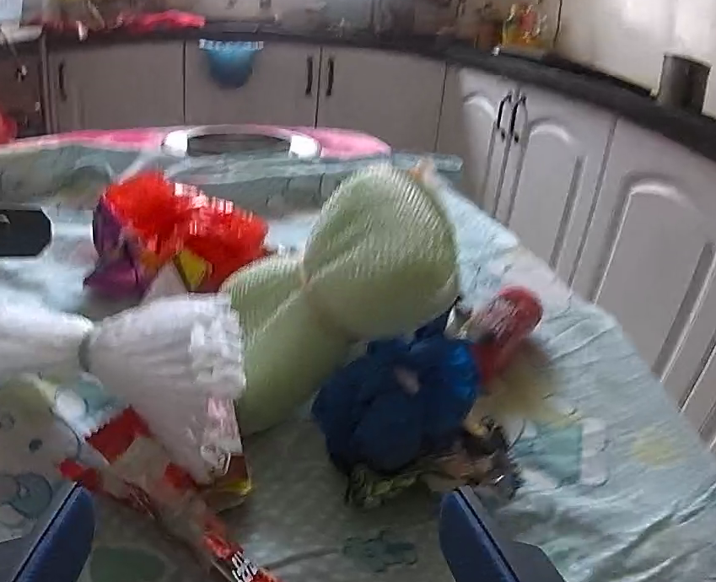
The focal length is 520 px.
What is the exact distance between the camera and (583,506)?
0.674 ft

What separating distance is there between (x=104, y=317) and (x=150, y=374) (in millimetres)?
132

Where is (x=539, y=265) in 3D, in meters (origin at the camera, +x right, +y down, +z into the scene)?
(0.158, -0.025, 0.430)

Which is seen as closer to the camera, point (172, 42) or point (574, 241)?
point (574, 241)

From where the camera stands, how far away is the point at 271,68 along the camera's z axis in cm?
148.1

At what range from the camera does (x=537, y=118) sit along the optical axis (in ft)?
3.846

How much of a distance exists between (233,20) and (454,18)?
2.968 ft

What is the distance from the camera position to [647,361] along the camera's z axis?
0.833 meters

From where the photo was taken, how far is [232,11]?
1841 millimetres

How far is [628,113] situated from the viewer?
0.847 metres

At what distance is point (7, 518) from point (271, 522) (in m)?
0.104

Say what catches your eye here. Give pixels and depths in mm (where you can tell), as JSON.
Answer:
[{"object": "long red wrapper", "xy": [239, 555]}, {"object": "green net", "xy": [356, 277]}, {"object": "white net", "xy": [171, 352]}, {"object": "crumpled blue bag", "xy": [397, 405], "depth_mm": 203}]

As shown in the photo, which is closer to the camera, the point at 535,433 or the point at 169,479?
the point at 169,479

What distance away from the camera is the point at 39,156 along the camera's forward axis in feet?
1.359

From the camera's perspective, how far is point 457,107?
1.563 metres

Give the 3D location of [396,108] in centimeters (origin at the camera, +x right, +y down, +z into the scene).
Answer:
(14.2, -59.9, 163.1)

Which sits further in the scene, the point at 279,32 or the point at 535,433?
the point at 279,32

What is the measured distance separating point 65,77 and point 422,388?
1605mm
